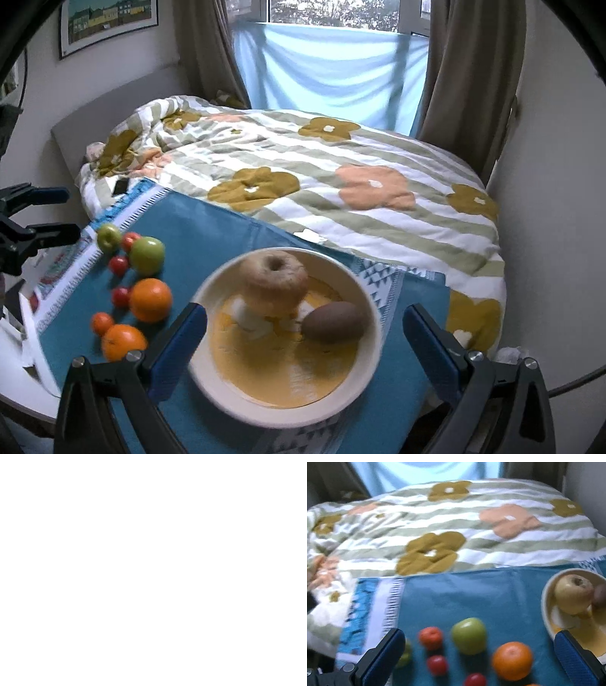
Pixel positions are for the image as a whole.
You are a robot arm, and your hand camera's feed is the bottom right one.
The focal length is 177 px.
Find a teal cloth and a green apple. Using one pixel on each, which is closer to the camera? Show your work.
Teal cloth: pixel (452, 599), depth ≈ 32.5 cm
Green apple: pixel (469, 635), depth ≈ 23.5 cm
Compare the depths: 23.5 < 32.5
Closer: green apple
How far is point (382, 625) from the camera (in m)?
0.284
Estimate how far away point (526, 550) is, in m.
0.689
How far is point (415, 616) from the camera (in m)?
0.301
